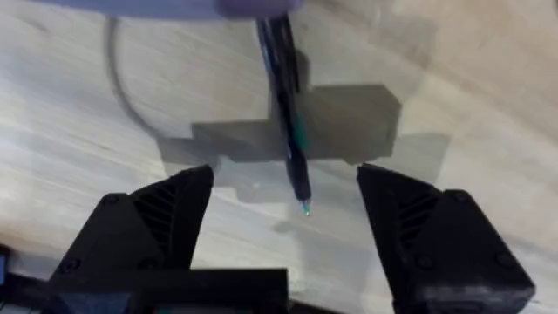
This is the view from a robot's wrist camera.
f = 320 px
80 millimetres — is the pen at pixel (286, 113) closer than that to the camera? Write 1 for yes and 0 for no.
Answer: 0
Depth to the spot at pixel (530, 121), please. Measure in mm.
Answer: 199 millimetres.
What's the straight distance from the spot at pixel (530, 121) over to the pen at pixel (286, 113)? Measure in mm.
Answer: 153 millimetres.
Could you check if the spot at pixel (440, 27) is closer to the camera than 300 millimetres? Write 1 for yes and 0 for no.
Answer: 1
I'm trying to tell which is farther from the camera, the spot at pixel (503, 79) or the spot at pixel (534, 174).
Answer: The spot at pixel (534, 174).
